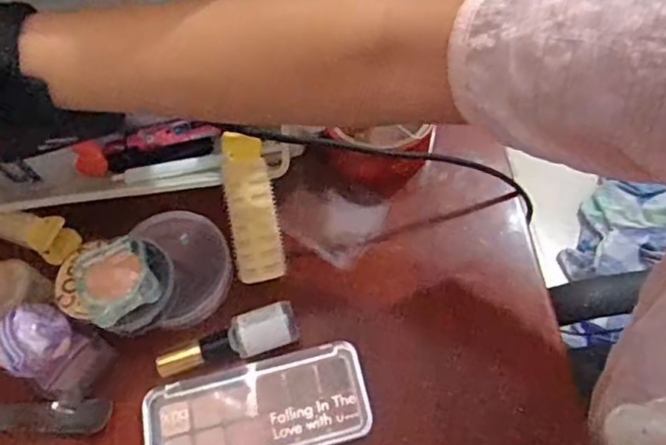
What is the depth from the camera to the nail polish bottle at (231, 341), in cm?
38.9
